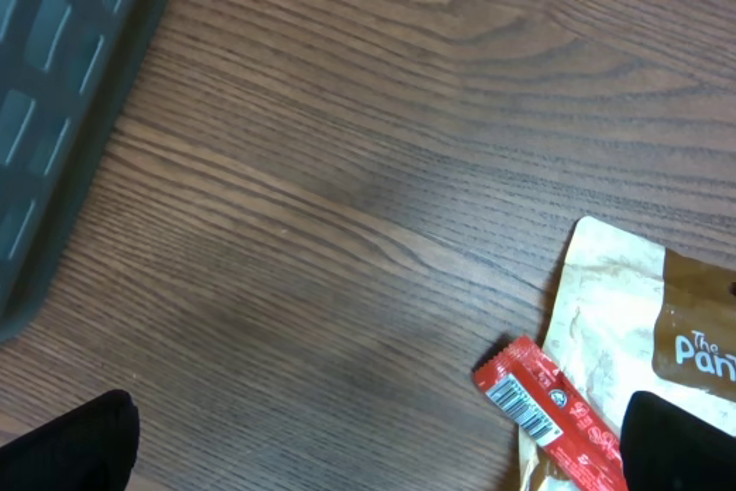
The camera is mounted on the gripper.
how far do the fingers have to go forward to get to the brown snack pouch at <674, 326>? Approx. 9.6 centimetres
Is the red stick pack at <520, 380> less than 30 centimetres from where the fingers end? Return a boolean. True
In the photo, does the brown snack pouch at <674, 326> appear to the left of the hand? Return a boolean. False
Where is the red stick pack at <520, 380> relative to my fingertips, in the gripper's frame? Right: 6.7 centimetres, down: 6.9 centimetres and forward: 9.0 centimetres
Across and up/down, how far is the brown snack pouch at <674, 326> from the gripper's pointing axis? Right: 13.4 centimetres and down: 4.4 centimetres
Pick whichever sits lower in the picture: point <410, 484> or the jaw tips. Point <410, 484>
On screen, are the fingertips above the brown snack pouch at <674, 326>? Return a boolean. False
